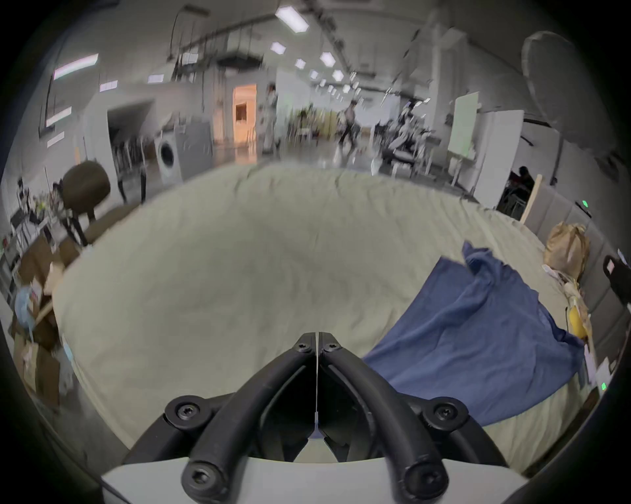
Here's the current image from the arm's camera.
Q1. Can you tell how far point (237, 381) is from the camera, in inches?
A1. 6.2

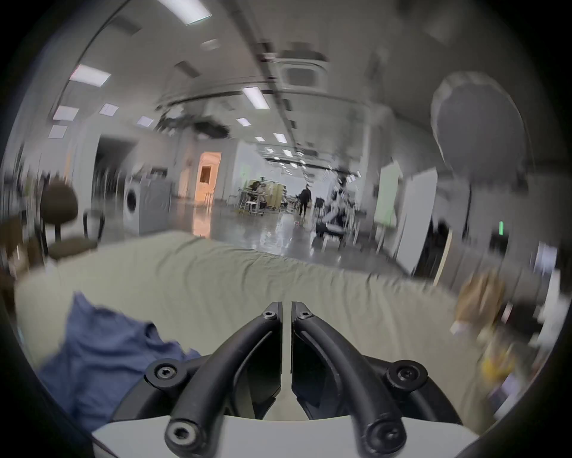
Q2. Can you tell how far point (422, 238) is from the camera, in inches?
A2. 85.4

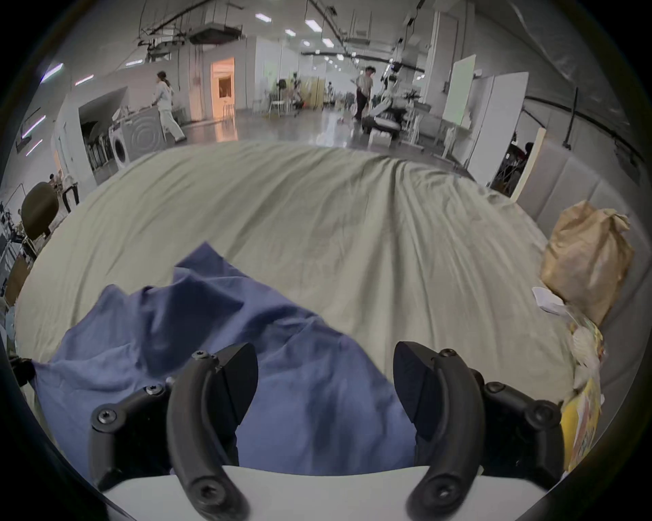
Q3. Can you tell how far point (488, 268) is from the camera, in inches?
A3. 10.0

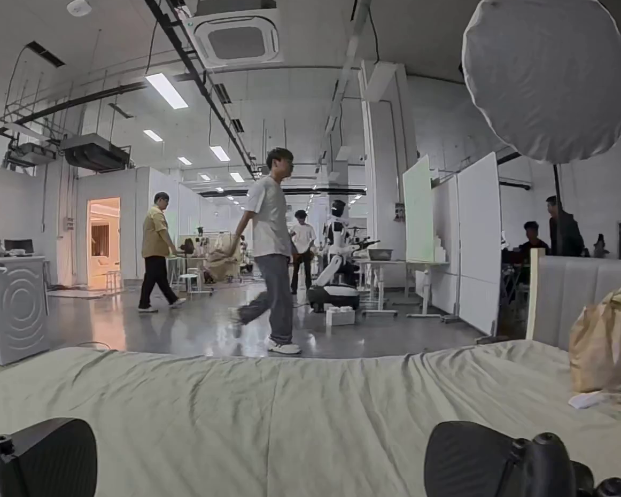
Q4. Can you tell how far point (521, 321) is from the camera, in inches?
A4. 129.5

